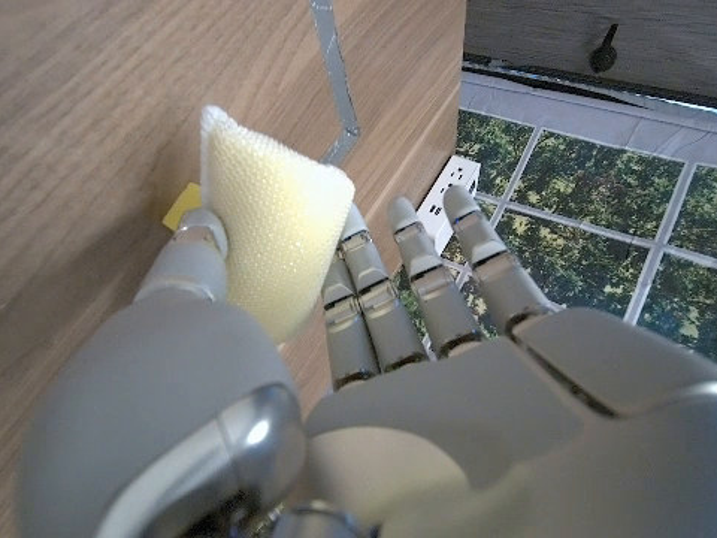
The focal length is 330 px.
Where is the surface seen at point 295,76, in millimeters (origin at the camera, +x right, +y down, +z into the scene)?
(-40, -109, 206)

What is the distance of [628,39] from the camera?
1.261 m

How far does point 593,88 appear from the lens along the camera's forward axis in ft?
4.717

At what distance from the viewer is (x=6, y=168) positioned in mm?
114

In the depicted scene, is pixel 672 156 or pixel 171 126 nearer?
pixel 171 126

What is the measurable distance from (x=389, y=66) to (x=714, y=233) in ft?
1.481

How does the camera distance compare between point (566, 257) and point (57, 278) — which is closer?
point (57, 278)

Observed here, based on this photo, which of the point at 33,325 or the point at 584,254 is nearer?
the point at 33,325

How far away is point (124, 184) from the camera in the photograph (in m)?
0.148

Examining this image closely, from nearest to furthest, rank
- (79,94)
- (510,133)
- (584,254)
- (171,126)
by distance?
(79,94) < (171,126) < (584,254) < (510,133)

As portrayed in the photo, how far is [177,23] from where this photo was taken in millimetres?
142

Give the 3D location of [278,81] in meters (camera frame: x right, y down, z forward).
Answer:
(-0.048, -0.101, 0.197)

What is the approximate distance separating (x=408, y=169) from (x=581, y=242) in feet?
0.889

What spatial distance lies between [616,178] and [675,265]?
0.447ft

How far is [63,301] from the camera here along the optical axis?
0.473ft

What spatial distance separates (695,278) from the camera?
0.412m

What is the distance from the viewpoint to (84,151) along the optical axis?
0.431 feet

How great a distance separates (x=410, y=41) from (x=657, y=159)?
42.1 cm

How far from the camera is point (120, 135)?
14.0 centimetres

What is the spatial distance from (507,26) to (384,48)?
1488 mm

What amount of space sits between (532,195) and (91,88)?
1.781 feet

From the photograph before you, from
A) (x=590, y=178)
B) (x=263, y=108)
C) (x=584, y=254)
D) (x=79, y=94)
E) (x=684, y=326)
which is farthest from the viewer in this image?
(x=590, y=178)

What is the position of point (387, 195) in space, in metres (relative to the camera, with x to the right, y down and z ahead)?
(0.032, -0.077, 0.380)
